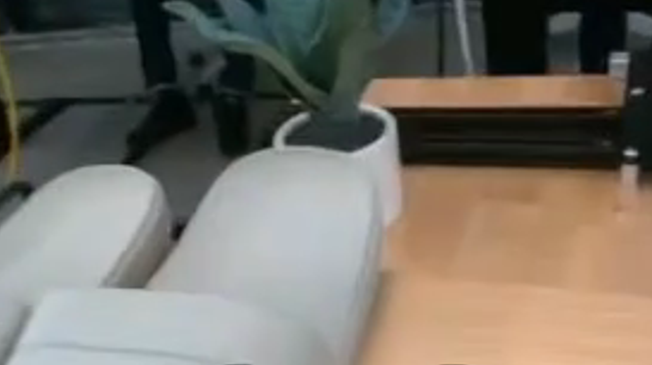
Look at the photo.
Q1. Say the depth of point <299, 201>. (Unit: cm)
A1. 32.8

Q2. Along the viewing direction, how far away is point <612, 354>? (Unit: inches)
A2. 10.7

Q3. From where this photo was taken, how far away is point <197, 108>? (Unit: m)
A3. 2.854

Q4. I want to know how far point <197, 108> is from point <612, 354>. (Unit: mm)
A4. 2666

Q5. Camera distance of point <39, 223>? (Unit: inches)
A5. 13.9

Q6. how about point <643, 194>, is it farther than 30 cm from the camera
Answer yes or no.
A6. Yes

